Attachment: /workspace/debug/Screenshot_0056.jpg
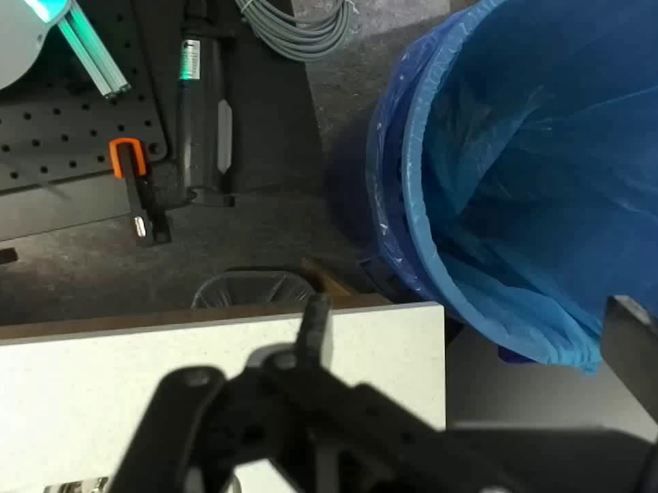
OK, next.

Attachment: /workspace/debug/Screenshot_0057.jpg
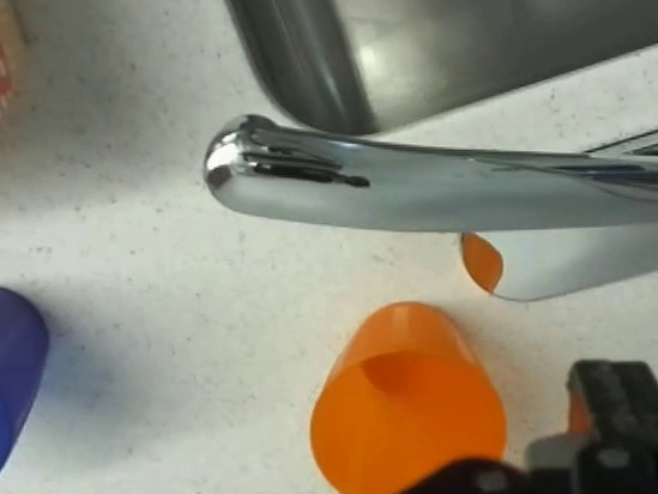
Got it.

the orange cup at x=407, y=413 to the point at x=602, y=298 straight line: 11 centimetres
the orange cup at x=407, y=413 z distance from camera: 37 centimetres
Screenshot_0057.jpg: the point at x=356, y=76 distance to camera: 40 centimetres
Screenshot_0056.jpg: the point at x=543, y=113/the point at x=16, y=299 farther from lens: The point at x=16, y=299
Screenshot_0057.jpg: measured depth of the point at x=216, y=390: 43 centimetres
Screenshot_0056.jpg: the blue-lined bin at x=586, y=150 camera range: 98 centimetres
